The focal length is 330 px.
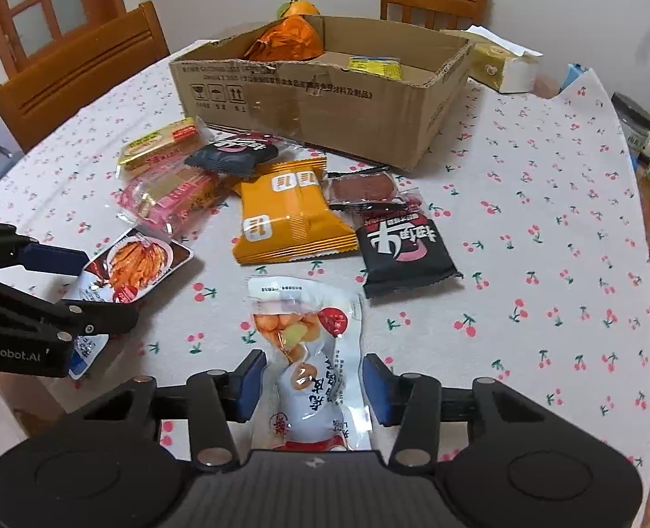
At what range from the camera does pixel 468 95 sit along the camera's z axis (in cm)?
36.2

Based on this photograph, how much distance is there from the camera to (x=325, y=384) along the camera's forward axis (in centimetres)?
13.0

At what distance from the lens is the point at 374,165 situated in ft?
0.864

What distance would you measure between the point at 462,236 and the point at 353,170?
0.100 m

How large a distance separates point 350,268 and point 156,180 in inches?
6.11

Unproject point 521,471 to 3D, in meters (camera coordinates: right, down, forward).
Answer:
(0.036, 0.037, 0.045)

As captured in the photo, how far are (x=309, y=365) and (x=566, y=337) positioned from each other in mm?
162

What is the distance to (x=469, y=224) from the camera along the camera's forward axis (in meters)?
0.224

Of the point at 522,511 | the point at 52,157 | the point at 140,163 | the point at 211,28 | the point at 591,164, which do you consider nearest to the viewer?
the point at 522,511

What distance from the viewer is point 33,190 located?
0.939 ft

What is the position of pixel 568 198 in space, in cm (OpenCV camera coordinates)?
(22.4, -6.3, 24.6)

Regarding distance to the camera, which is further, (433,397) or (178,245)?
(178,245)

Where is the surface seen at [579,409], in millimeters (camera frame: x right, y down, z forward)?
(149, 81, 140)

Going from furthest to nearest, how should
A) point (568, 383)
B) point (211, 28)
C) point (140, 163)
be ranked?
point (211, 28) > point (140, 163) > point (568, 383)

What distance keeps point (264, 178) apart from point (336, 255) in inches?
2.77

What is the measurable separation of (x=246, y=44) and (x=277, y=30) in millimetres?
58

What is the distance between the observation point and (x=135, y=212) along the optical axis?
21.2 centimetres

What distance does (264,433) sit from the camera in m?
0.121

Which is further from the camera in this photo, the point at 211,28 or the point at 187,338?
the point at 211,28

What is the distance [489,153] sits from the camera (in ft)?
0.914

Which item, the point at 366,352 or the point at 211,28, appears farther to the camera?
the point at 211,28

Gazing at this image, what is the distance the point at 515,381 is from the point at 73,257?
29.0 centimetres

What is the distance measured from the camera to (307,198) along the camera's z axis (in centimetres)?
20.2
